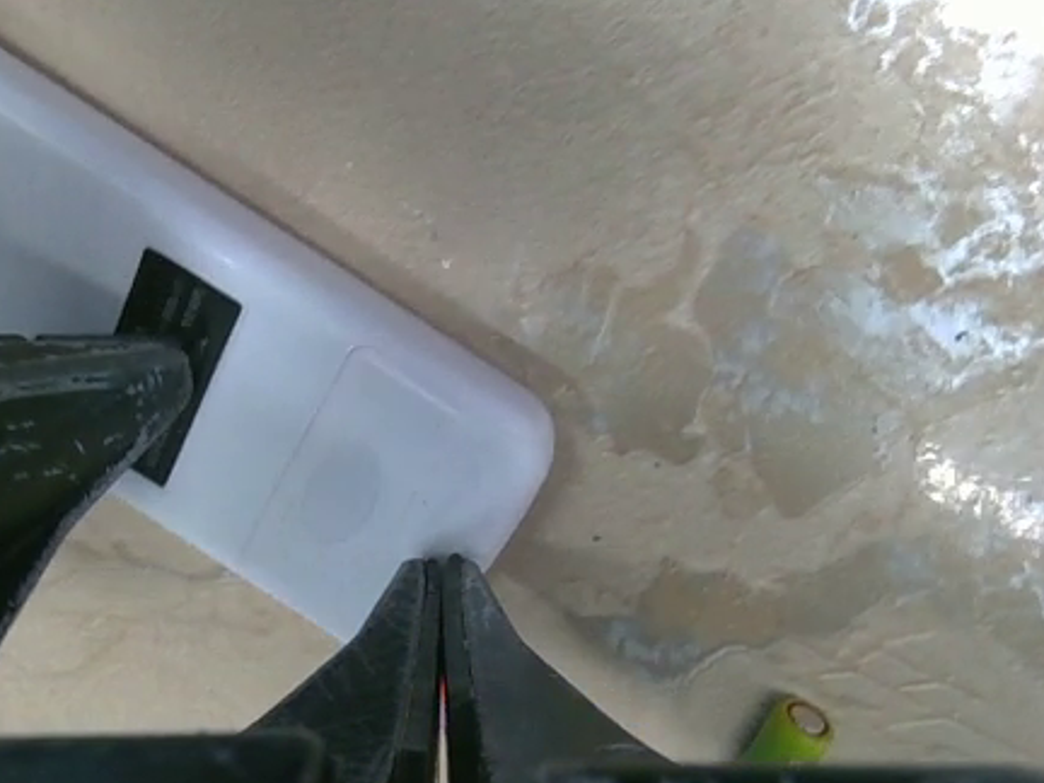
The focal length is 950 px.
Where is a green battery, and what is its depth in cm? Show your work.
Location: (796, 731)
Opposite edges: (760, 729), (832, 729)
Size in pixels = 832 − 760 = 72 px
Actual size ≈ 1.2 cm
Depth = focal length × actual size / size in pixels = 950 × 1.2 / 72 = 15.8 cm
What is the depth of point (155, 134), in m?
0.154
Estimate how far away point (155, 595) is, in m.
0.191
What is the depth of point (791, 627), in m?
0.155
